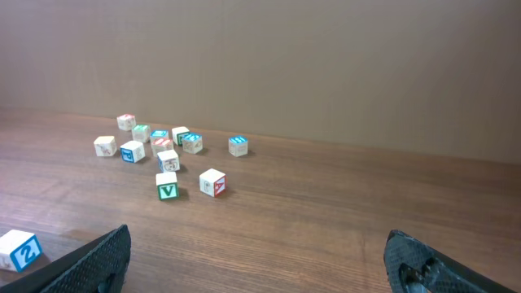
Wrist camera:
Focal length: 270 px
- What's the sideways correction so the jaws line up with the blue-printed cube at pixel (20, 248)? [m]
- left 0.250m
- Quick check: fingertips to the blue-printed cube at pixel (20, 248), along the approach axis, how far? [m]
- about 0.132m
